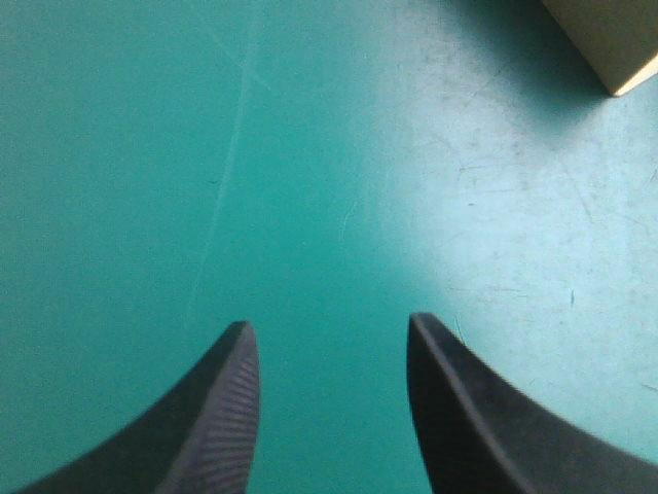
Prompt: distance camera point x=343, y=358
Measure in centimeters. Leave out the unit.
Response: 25.7

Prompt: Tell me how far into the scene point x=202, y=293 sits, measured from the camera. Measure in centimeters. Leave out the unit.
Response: 27.2

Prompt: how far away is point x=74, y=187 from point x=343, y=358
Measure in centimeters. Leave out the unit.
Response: 17.8

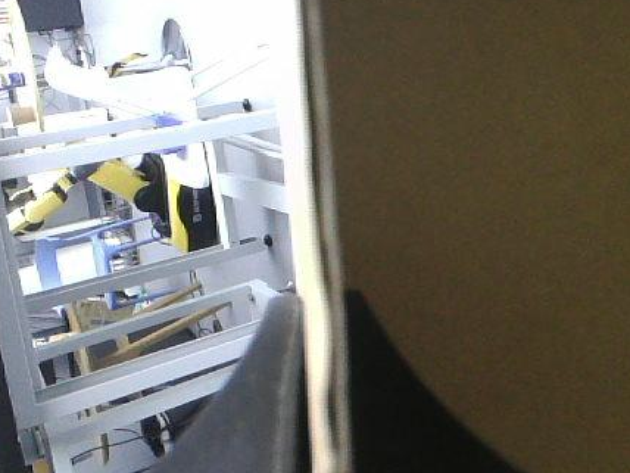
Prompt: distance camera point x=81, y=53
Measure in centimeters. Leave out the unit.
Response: 499.1

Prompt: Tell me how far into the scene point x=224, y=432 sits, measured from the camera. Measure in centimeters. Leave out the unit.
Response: 8.1

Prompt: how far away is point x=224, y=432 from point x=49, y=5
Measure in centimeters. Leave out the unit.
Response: 546.3

